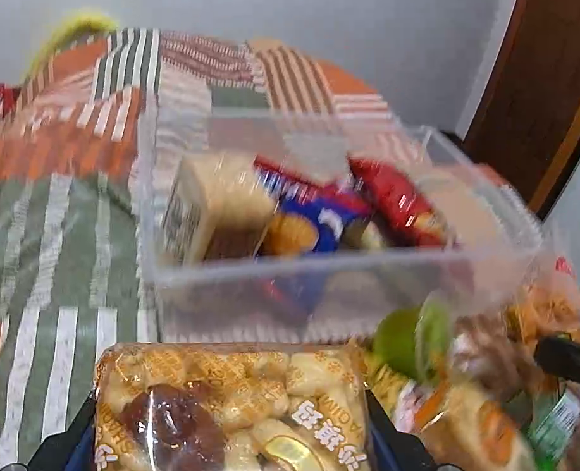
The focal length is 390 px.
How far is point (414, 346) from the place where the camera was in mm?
187

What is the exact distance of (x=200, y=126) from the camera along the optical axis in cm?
27.1

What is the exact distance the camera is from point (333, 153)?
12.65 inches

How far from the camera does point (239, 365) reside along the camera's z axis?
92mm

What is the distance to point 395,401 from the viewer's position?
17.8cm

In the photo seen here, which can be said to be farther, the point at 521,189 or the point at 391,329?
the point at 521,189

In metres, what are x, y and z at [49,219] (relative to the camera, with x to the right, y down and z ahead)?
(-0.170, -0.017, 0.242)

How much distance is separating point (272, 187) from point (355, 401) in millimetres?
168

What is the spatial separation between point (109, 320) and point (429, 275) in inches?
7.24

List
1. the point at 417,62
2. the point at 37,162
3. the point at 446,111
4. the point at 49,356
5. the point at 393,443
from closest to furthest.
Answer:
the point at 393,443
the point at 49,356
the point at 37,162
the point at 417,62
the point at 446,111

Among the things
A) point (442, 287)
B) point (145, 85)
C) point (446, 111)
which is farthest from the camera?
point (446, 111)

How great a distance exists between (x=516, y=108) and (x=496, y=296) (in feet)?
7.058

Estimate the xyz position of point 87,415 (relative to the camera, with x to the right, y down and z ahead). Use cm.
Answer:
(-5.2, 4.5, 8.2)

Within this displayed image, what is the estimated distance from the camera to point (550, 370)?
156mm

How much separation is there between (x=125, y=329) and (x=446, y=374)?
0.183m

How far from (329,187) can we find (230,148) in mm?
83

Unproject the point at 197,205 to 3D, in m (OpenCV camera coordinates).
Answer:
(-0.044, -0.015, 0.183)

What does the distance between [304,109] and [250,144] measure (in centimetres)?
40.1

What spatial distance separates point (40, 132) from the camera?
1.160 ft

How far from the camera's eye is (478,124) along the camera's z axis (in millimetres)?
2172

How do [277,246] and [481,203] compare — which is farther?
[481,203]

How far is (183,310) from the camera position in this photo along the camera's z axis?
0.167 meters

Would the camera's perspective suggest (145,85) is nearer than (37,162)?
No
